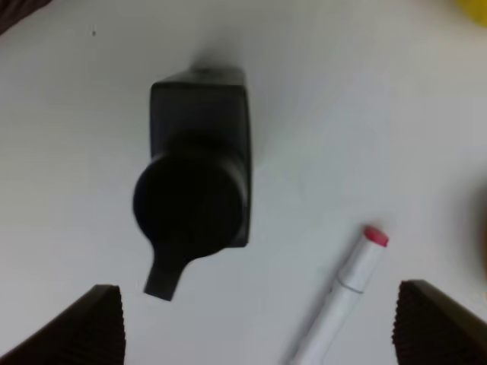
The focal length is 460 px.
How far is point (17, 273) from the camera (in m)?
0.281
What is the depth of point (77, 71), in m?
0.244
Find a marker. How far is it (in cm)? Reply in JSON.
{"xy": [352, 277], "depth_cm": 28.4}
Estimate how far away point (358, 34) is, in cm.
24.1
